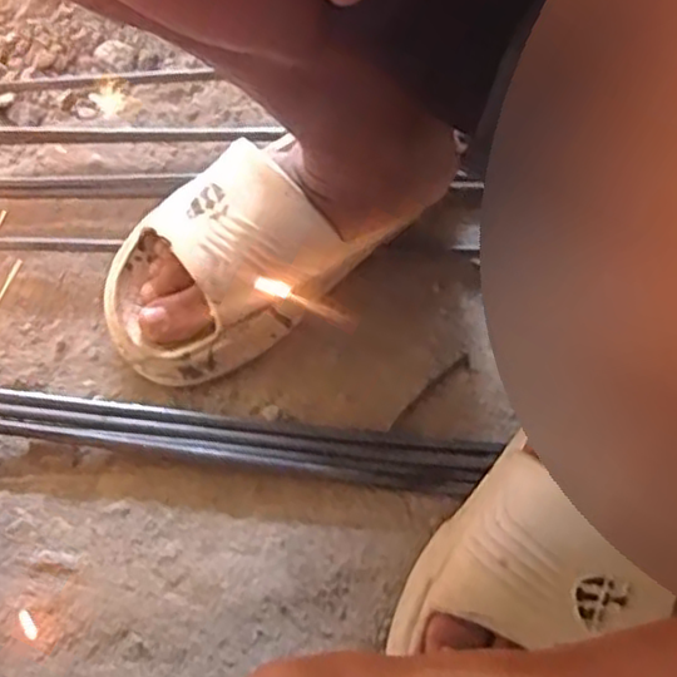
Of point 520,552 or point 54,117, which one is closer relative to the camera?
point 520,552

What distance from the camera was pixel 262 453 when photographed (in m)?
0.493

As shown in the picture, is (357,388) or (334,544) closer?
(334,544)

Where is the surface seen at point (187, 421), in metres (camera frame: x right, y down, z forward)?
(-0.091, 0.051, 0.496)

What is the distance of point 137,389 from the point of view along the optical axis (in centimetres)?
52.1

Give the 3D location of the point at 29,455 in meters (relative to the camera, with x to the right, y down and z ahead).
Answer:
(-0.189, 0.072, 0.490)

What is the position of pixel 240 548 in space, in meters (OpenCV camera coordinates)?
(-0.056, 0.119, 0.461)

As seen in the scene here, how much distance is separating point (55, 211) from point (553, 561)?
41.3 cm

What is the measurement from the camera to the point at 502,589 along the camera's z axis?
40.4 centimetres

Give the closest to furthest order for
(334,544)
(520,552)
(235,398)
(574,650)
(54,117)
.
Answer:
(574,650) → (520,552) → (334,544) → (235,398) → (54,117)

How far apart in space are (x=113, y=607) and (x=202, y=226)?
233 millimetres

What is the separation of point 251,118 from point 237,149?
0.135 meters

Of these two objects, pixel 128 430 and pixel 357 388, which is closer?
pixel 128 430

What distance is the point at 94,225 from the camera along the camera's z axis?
1.925ft

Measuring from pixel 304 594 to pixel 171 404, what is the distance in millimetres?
148

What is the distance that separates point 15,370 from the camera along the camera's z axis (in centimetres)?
52.6

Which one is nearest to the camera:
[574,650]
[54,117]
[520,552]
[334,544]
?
[574,650]

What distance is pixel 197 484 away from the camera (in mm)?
479

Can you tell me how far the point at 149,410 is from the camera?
496 mm

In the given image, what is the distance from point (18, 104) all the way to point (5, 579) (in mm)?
405

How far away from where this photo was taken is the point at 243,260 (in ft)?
1.626

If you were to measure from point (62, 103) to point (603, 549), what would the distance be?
1.732 feet

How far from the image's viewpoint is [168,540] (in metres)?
0.459
